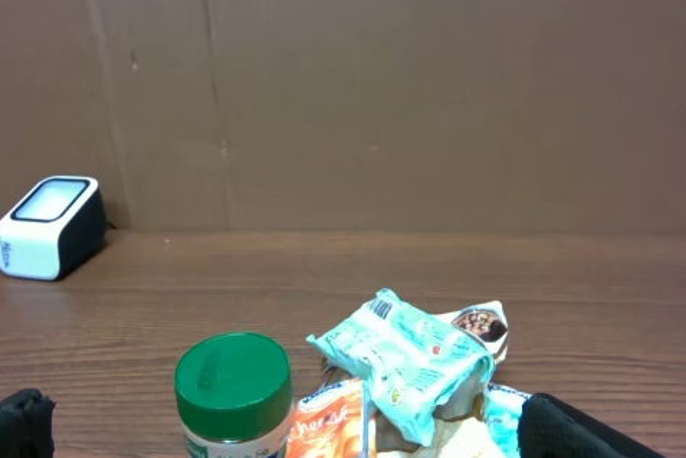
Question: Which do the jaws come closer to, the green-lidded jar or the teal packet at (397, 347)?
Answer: It's the green-lidded jar that's closer.

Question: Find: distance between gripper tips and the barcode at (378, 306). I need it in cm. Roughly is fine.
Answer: roughly 25 cm

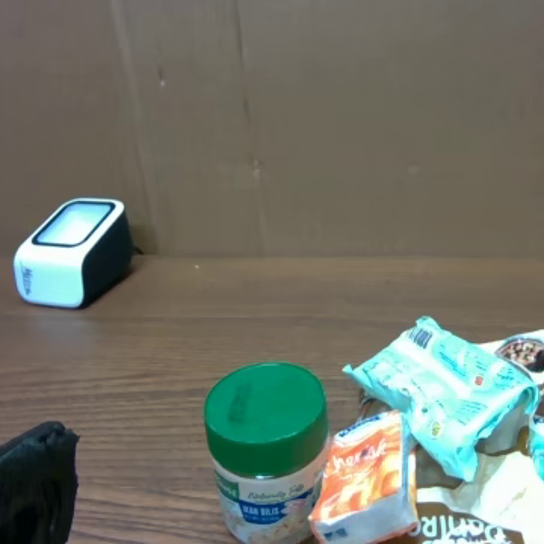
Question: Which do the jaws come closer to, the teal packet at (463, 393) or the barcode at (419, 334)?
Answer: It's the teal packet that's closer.

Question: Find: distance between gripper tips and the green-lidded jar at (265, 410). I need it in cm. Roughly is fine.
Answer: roughly 17 cm

